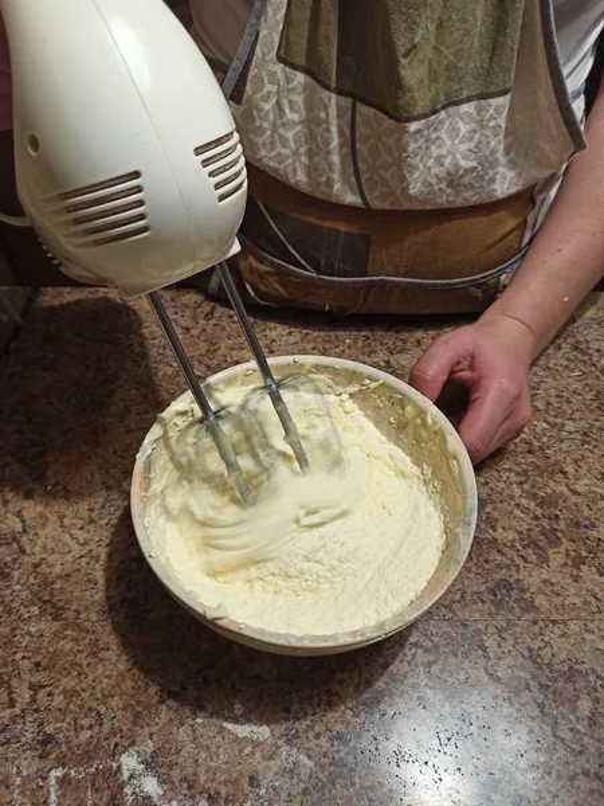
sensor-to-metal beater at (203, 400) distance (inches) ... 25
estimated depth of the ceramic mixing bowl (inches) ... 27
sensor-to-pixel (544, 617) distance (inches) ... 26
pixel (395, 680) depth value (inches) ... 25
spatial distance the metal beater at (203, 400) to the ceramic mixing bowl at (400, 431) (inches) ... 6
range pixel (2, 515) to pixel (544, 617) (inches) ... 15
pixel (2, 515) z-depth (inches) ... 28
